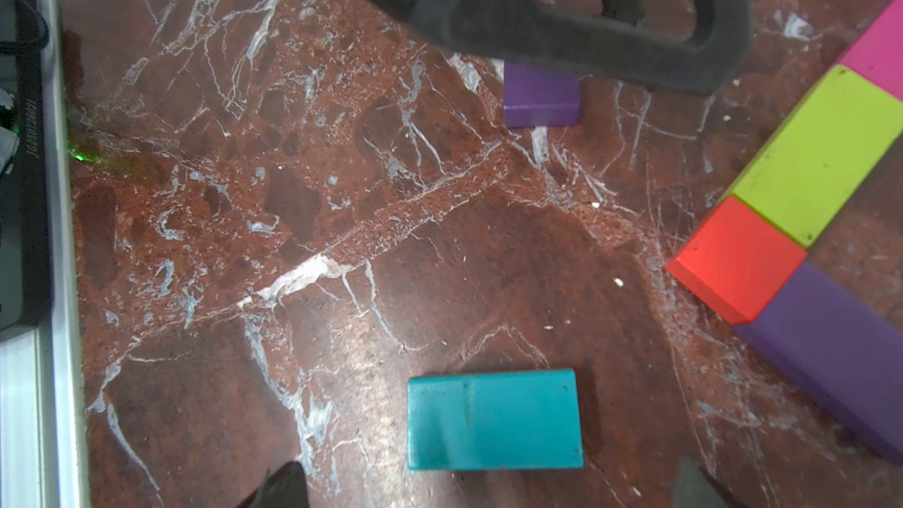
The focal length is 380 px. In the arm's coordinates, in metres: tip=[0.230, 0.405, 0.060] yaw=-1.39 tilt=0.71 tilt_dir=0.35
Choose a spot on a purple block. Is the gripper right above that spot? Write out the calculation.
Purple block: at (893, 393)
Going straight down, the gripper lands at: (505, 446)
Offset right in the picture: about 0.119 m
Offset up in the picture: about 0.018 m
Picture right, in the arm's axes = (cos(yaw), sin(yaw)) = (cos(-1.39), sin(-1.39)) = (0.180, -0.984)
Picture up, in the arm's axes = (-sin(yaw), cos(yaw)) = (0.984, 0.180)
Move = offset right * picture right + offset up * picture up = 0.119 * (0.180, -0.984) + 0.018 * (0.984, 0.180) = (0.039, -0.114) m
New position = tip + move = (0.230, 0.405) + (0.039, -0.114) = (0.269, 0.291) m
Length of the move = sqrt(0.039^2 + (-0.114)^2) = 0.120 m
Lined up (within 0.02 m)? 0.120 >= 0.02, so no
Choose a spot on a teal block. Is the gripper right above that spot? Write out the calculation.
Teal block: at (483, 421)
Going straight down, the gripper lands at: (505, 446)
Offset right in the picture: about -0.008 m
Offset up in the picture: about 0.008 m
Picture right, in the arm's axes = (cos(yaw), sin(yaw)) = (cos(-1.39), sin(-1.39)) = (0.180, -0.984)
Picture up, in the arm's axes = (-sin(yaw), cos(yaw)) = (0.984, 0.180)
Move = offset right * picture right + offset up * picture up = -0.008 * (0.180, -0.984) + 0.008 * (0.984, 0.180) = (0.006, 0.009) m
New position = tip + move = (0.230, 0.405) + (0.006, 0.009) = (0.236, 0.414) m
Length of the move = sqrt(0.006^2 + 0.009^2) = 0.011 m
Lined up (within 0.02 m)? 0.011 < 0.02, so yes
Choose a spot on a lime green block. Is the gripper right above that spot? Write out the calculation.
Lime green block: at (829, 144)
Going straight down, the gripper lands at: (505, 446)
Offset right in the picture: about 0.114 m
Offset up in the picture: about 0.095 m
Picture right, in the arm's axes = (cos(yaw), sin(yaw)) = (cos(-1.39), sin(-1.39)) = (0.180, -0.984)
Picture up, in the arm's axes = (-sin(yaw), cos(yaw)) = (0.984, 0.180)
Move = offset right * picture right + offset up * picture up = 0.114 * (0.180, -0.984) + 0.095 * (0.984, 0.180) = (0.114, -0.095) m
New position = tip + move = (0.230, 0.405) + (0.114, -0.095) = (0.344, 0.310) m
Length of the move = sqrt(0.114^2 + (-0.095)^2) = 0.148 m
Lined up (within 0.02 m)? 0.148 >= 0.02, so no
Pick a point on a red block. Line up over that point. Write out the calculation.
Red block: at (739, 259)
Going straight down, the gripper lands at: (505, 446)
Offset right in the picture: about 0.080 m
Offset up in the picture: about 0.059 m
Picture right, in the arm's axes = (cos(yaw), sin(yaw)) = (cos(-1.39), sin(-1.39)) = (0.180, -0.984)
Picture up, in the arm's axes = (-sin(yaw), cos(yaw)) = (0.984, 0.180)
Move = offset right * picture right + offset up * picture up = 0.080 * (0.180, -0.984) + 0.059 * (0.984, 0.180) = (0.072, -0.068) m
New position = tip + move = (0.230, 0.405) + (0.072, -0.068) = (0.302, 0.337) m
Length of the move = sqrt(0.072^2 + (-0.068)^2) = 0.099 m
Lined up already (within 0.02 m)? 0.099 >= 0.02, so no
